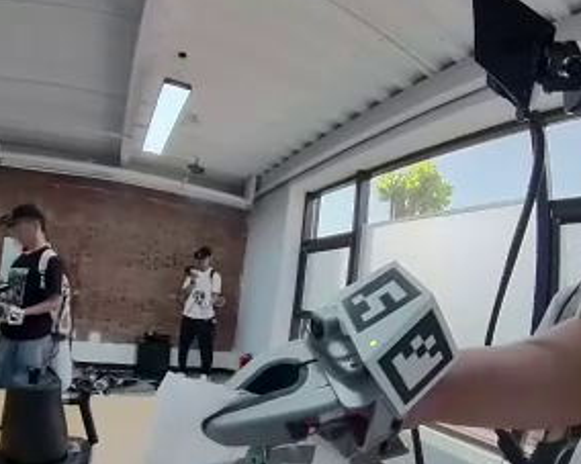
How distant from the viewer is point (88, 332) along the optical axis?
333.2cm

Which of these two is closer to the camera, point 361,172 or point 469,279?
point 469,279

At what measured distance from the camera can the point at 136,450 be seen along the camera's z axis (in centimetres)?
52.7

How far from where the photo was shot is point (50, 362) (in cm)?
143.6

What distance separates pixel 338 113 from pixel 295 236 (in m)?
1.552

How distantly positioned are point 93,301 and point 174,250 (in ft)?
4.266

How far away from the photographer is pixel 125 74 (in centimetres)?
241.3

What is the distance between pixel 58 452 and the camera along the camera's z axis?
36.3cm

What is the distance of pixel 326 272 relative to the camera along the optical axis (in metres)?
3.459

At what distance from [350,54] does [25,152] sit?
3977 mm

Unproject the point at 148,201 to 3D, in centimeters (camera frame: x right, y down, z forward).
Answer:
(-190.0, -47.7, 400.5)

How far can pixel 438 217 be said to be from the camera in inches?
97.00

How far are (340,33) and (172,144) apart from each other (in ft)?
7.858

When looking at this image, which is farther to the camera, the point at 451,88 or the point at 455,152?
the point at 455,152

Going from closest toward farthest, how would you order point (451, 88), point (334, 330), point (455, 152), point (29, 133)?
point (334, 330) < point (451, 88) < point (455, 152) < point (29, 133)

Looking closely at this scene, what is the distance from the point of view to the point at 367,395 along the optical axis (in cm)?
17.5

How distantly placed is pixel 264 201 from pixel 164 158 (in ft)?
4.830

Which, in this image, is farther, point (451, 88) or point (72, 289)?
point (72, 289)

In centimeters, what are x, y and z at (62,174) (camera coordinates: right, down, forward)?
(-287.5, -88.8, 346.4)

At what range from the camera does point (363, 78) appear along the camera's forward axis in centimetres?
239.8

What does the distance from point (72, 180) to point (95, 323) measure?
1.904 metres

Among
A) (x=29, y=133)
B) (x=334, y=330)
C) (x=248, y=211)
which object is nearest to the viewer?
(x=334, y=330)

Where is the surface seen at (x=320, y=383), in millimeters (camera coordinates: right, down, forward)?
(23, 105, 199)
